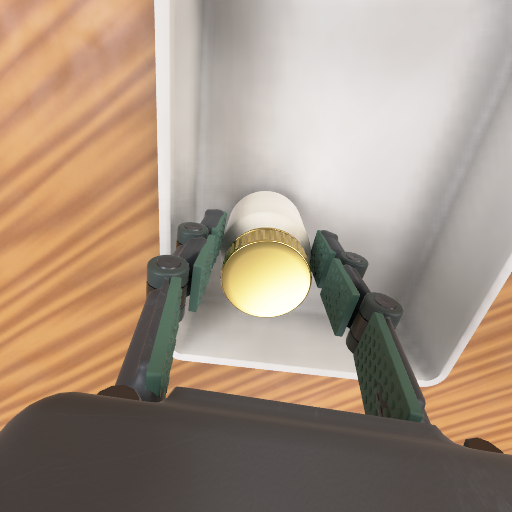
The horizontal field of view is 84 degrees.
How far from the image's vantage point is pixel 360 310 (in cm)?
12.0

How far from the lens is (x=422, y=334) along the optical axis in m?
0.254

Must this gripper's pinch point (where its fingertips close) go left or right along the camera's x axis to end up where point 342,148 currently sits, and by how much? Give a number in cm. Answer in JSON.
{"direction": "right", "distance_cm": 6.0}

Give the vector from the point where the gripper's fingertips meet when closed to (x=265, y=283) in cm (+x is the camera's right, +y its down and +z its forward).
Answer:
(-0.3, 1.8, -1.2)

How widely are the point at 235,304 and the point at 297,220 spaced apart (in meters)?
0.067

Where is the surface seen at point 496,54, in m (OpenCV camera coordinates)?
(0.165, -0.139, 0.196)

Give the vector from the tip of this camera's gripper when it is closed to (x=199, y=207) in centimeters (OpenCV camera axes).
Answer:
(-5.7, -3.9, 7.7)

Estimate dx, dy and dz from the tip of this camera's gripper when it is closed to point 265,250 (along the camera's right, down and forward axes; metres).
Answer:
(-0.003, 0.000, -0.021)

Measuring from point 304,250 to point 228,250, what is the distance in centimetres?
4.3

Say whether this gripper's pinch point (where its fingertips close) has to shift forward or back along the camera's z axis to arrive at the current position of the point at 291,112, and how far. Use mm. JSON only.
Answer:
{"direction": "forward", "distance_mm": 44}

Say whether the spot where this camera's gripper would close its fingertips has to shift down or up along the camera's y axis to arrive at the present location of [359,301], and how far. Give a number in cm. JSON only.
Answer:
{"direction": "down", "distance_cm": 2.4}

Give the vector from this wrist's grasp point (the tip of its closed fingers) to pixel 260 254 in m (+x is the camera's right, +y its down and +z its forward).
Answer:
(-0.006, 0.002, -0.019)

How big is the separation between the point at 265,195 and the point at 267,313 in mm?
89

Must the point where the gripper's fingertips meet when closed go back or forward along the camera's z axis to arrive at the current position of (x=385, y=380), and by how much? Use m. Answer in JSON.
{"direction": "back", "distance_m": 0.083}

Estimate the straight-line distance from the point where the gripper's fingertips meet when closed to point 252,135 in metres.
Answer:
0.105

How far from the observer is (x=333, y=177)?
235mm

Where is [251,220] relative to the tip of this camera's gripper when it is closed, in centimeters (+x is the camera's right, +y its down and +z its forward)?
(-1.1, -1.8, 0.2)

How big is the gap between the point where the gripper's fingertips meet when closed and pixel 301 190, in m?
0.093

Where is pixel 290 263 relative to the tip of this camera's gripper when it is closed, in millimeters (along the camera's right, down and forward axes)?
(10, 7, -17)

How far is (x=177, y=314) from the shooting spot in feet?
0.325
